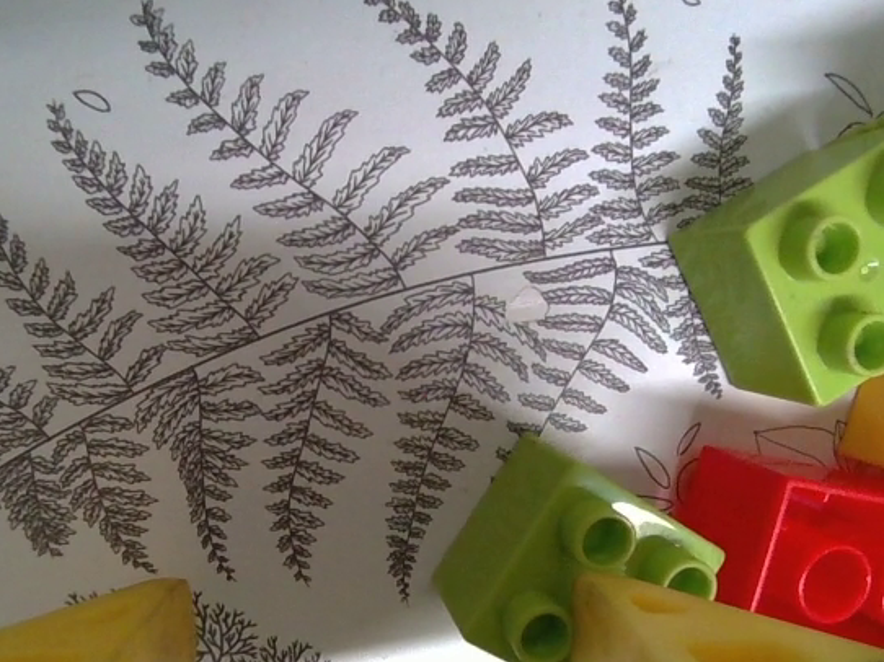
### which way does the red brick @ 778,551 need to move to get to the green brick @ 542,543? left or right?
Left.

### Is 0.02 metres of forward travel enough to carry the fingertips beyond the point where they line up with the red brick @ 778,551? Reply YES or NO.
YES.

